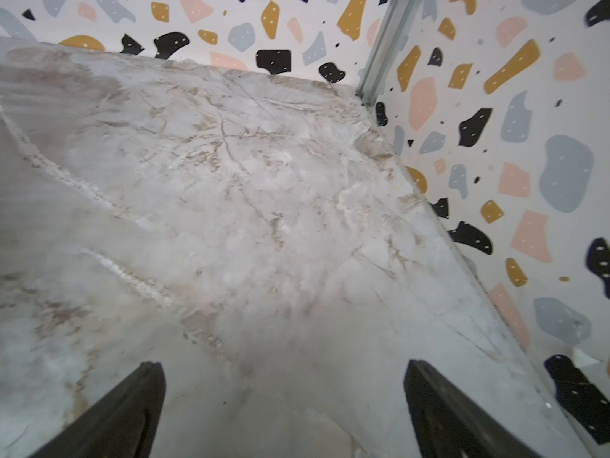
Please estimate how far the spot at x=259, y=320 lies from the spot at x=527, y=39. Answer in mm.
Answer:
339
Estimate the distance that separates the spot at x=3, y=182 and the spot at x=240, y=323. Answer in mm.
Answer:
196
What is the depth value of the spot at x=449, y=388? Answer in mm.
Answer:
81
